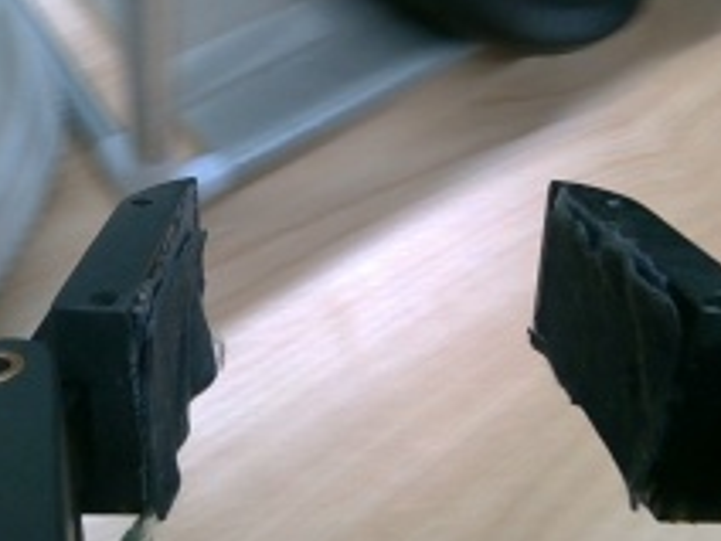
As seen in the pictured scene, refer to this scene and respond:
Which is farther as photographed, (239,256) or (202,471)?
(239,256)

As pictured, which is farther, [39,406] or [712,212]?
[712,212]

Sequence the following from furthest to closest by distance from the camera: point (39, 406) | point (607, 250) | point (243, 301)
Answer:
point (243, 301) > point (607, 250) > point (39, 406)

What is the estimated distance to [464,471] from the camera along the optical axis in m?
0.197

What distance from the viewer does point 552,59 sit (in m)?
0.267

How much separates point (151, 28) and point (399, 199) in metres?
0.094

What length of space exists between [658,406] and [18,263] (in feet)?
0.530

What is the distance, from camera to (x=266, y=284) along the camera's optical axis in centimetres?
20.4

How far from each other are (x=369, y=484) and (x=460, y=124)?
120 millimetres

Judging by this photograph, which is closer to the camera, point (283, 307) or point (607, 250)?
point (607, 250)

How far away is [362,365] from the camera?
0.201 m

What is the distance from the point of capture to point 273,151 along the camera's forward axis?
21.3cm

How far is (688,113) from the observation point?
0.272 metres

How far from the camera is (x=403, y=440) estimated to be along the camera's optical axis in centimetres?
19.6

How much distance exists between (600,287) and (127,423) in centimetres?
5.7

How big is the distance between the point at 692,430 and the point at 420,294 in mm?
137

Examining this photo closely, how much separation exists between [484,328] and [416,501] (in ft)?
0.174

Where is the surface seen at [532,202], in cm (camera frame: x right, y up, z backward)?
(5.4, 2.2, -23.8)

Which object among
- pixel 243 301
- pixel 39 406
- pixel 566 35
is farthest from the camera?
pixel 566 35

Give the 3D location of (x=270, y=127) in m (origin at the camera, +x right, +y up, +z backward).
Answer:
(-0.027, 0.042, -0.214)

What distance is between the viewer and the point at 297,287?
20.6cm

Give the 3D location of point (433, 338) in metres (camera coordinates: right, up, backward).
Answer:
(0.020, -0.019, -0.210)

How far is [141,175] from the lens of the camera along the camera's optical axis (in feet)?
0.652
